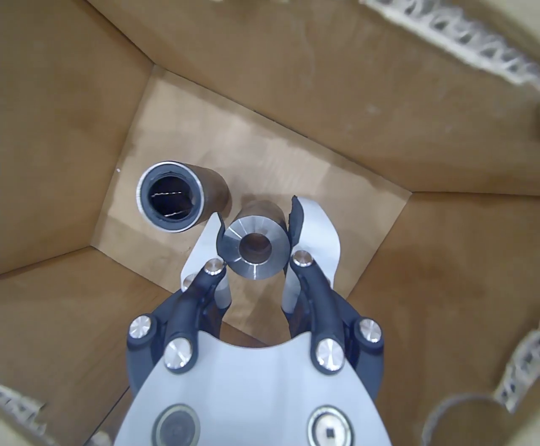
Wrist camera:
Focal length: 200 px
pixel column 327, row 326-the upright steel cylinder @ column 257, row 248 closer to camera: pixel column 327, row 326
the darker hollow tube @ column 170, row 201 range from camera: 15.3 centimeters
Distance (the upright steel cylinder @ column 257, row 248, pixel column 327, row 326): 5.2 centimeters
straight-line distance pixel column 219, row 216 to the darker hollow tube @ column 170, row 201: 6.3 centimeters
